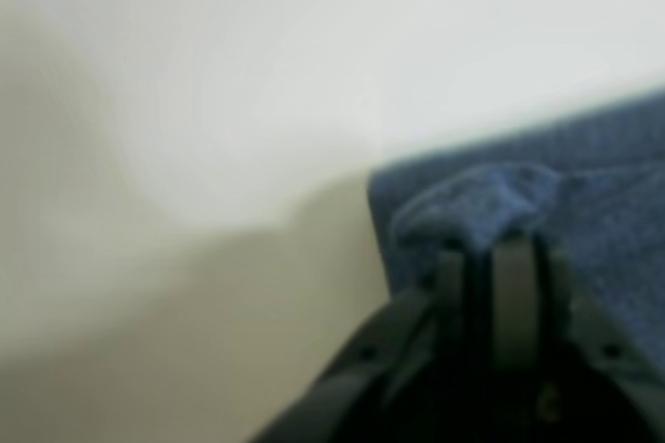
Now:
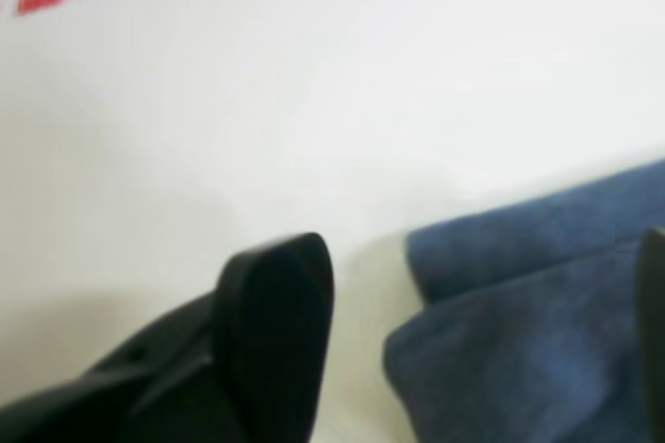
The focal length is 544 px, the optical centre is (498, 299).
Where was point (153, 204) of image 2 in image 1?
[93, 135]
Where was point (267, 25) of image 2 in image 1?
out of view
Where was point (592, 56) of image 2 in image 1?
out of view
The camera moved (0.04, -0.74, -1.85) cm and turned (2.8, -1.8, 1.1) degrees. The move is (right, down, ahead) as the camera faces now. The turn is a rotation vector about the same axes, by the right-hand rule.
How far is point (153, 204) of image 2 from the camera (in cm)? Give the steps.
In image 1: (93, 135)
Lens distortion: small
With the camera's turn undone = (93, 135) rotated by (-2.8, 1.8, -1.1) degrees = (121, 174)
Disparity in x = 121 - 153 = -32 px
Pixels from centre = 121 - 498 = -377 px
Depth = (focal length · move right - pixels from centre · move ahead) / disparity = (544 · 0.04 - (-377) · (-1.85)) / (-32) = (21.76 - 697.45) / (-32) = -675.69 / (-32) = 21.1 cm
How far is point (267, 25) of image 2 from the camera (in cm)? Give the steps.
In image 1: out of view, so can't triangulate
Estimated depth ≈ 20.6 cm
